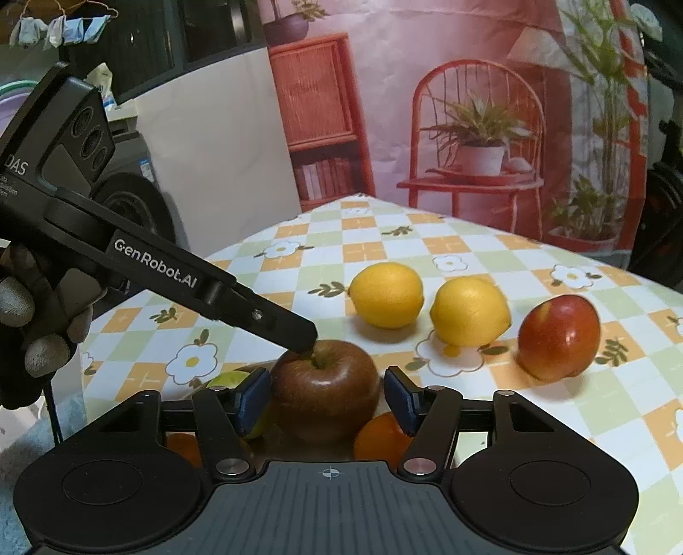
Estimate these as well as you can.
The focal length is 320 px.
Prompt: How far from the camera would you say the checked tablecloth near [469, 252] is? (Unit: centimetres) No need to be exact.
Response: The checked tablecloth near [469, 252] sits about 37 cm away.

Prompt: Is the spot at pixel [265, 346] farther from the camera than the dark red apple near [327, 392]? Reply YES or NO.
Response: YES

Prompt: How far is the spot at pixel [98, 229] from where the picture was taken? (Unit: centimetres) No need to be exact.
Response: Depth: 9 cm.

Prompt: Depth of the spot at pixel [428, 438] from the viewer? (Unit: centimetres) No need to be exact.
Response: Roughly 7 cm from the viewpoint.

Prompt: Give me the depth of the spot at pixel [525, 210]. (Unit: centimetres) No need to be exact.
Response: Estimated at 80 cm.

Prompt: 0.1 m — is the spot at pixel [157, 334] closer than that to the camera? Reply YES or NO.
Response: NO

